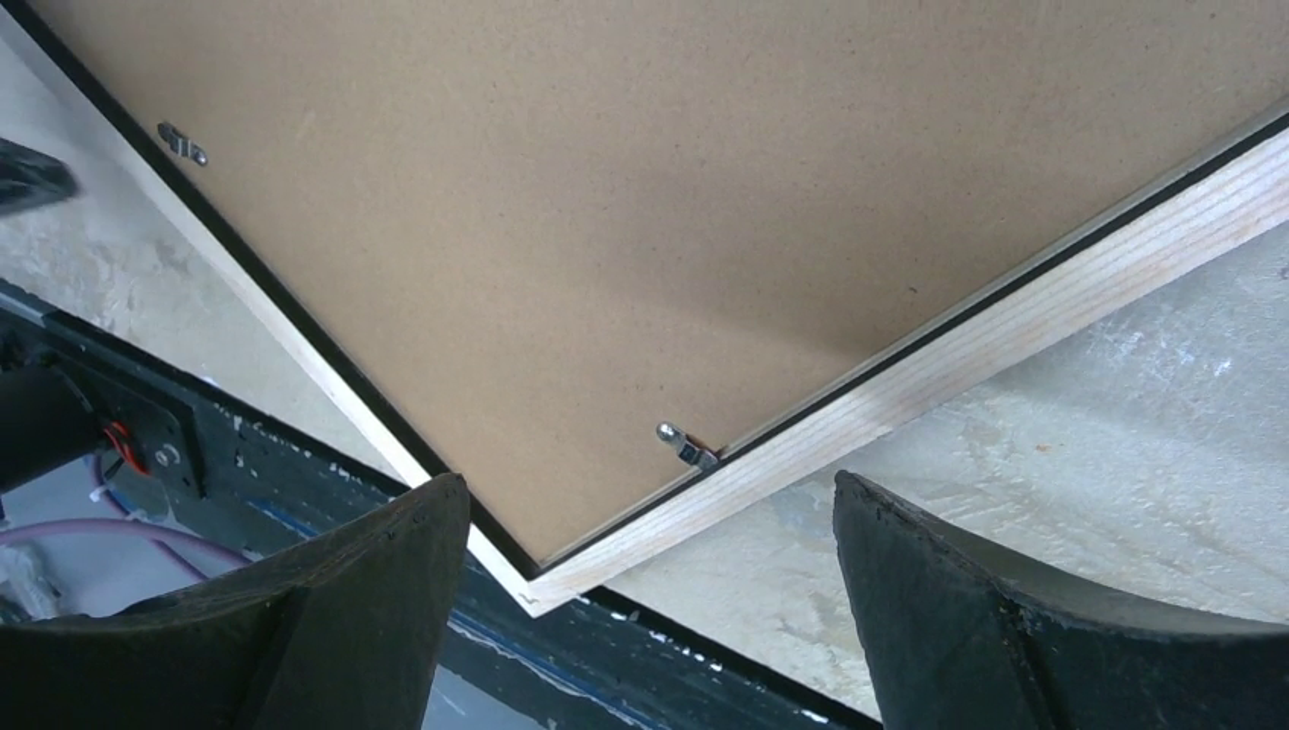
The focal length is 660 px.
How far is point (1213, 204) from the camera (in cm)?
13.3
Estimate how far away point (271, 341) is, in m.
0.301
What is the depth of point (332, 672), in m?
0.085
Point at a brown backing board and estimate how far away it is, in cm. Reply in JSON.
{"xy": [610, 212], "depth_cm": 19.6}
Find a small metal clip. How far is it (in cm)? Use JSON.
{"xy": [695, 455], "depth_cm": 21.4}
